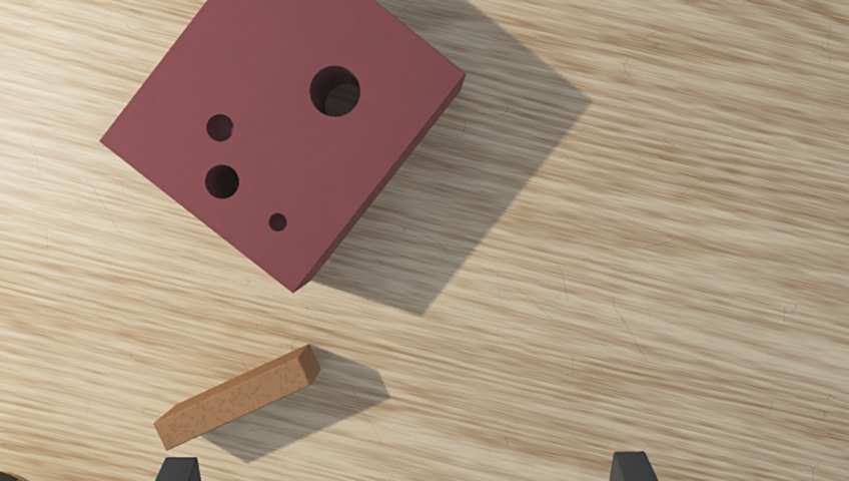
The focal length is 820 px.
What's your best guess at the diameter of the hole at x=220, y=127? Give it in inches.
0.5
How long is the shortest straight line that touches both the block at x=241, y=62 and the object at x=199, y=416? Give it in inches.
1.4
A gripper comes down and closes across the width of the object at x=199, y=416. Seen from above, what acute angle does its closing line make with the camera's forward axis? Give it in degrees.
25
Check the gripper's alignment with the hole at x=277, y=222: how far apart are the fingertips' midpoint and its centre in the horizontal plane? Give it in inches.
3.0
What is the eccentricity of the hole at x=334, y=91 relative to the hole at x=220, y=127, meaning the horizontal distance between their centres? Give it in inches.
2.3
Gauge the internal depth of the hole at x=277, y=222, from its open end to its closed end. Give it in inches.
0.3
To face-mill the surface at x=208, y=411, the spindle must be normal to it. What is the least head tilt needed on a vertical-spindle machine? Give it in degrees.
0
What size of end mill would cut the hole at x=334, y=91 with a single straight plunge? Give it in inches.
1.0
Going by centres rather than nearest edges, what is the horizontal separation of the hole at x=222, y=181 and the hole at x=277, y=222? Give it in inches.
1.3
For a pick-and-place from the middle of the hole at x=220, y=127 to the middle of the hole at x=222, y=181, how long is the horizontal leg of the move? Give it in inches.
1.0
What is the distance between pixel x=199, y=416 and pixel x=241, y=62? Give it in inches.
7.1
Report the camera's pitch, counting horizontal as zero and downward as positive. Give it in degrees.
87
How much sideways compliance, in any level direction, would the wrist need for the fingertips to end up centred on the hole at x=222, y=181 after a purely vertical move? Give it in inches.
4.3
